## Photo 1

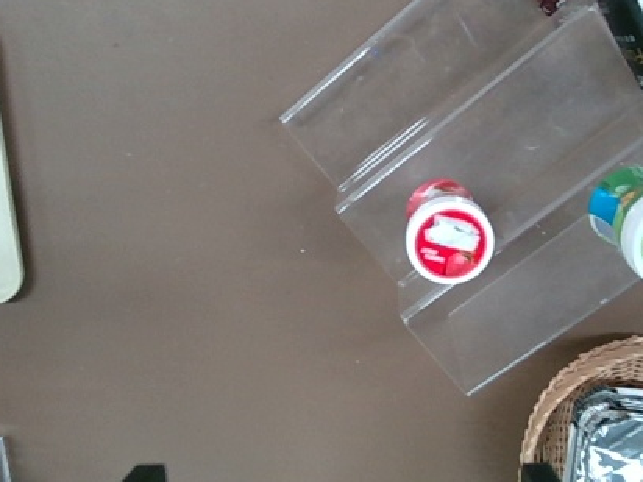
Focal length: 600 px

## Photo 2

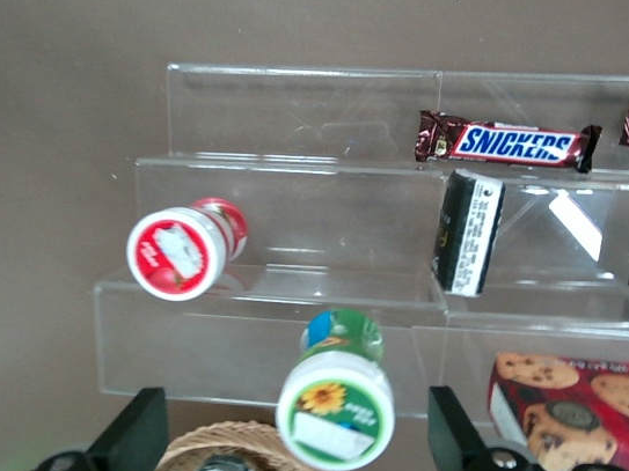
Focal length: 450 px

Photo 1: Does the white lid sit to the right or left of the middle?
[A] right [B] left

A

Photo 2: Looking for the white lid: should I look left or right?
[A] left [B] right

A

